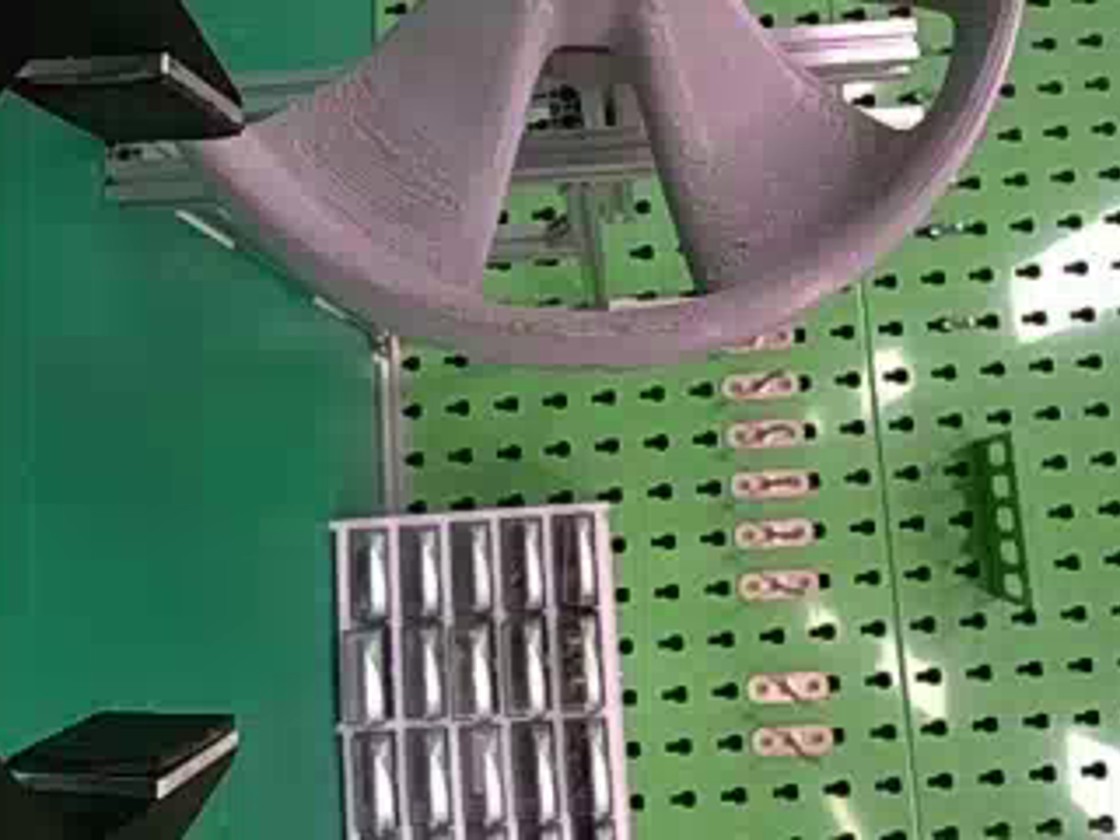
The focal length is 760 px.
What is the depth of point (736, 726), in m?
0.735
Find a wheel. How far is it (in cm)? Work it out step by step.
Position in the image: (365, 183)
Edge pixels: (211, 183), (946, 183)
Span in the image = 946 - 211 = 735 px
Real span ≈ 21.9 cm
Depth = focal length × real span / span in the image = 760 × 21.9 / 735 = 22.6 cm
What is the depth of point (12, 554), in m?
0.303
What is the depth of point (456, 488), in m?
0.769
